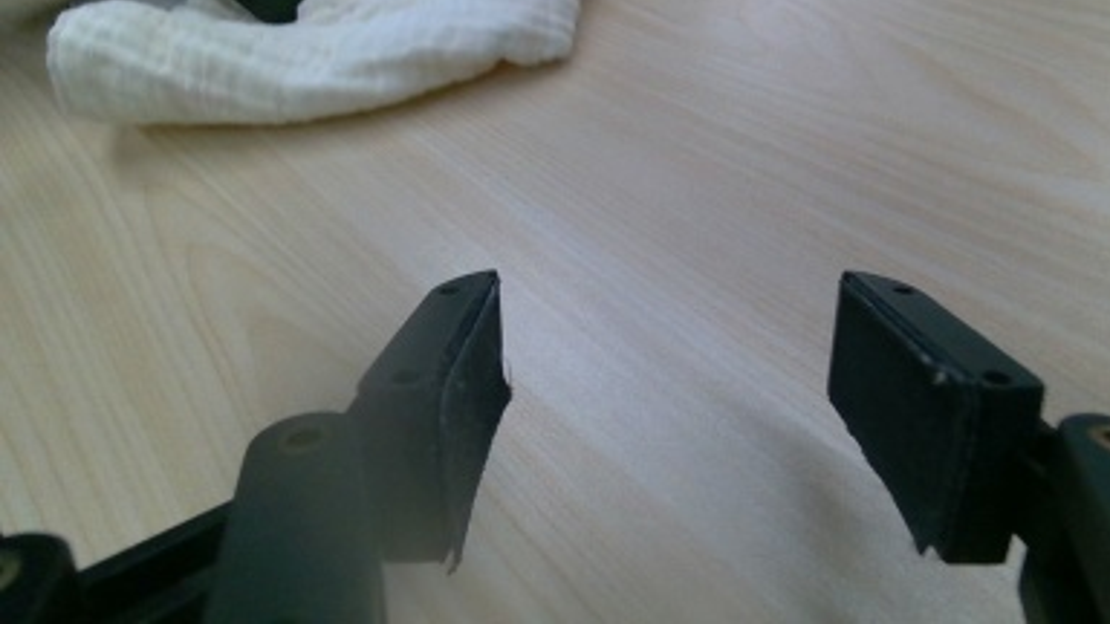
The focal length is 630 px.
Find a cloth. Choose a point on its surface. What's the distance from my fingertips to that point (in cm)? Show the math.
Where the fingertips would meet: at (661, 313), depth: about 11.2 cm
Cloth: at (377, 4), depth: about 23.3 cm
Forward = object depth - fingertip depth = 23.3 - 11.2 = 12.1 cm
Right of the fingertips: about -9.6 cm
Down from the fingertips: about -10.8 cm
Total distance = sqrt(forward^2 + right^2 + down^2) = sqrt(12.1^2 + (-9.6)^2 + (-10.8)^2) = 18.8 cm
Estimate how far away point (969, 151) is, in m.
0.164
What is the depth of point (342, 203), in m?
0.189
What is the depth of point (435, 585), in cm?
12.5
